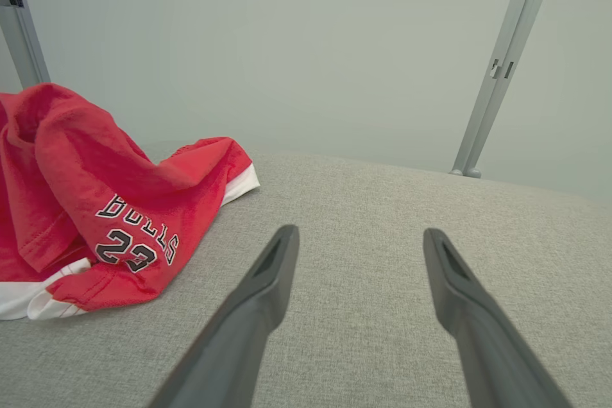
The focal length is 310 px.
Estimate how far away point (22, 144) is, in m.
0.178
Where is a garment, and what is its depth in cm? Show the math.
Position in the image: (76, 222)
Edges: (100, 108), (100, 308)
Size in the image = 308 - 108 = 200 px
Actual size ≈ 12.9 cm
Depth = focal length × actual size / size in the image = 310 × 12.9 / 200 = 20.0 cm
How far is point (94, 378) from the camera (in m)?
0.174
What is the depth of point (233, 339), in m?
0.067
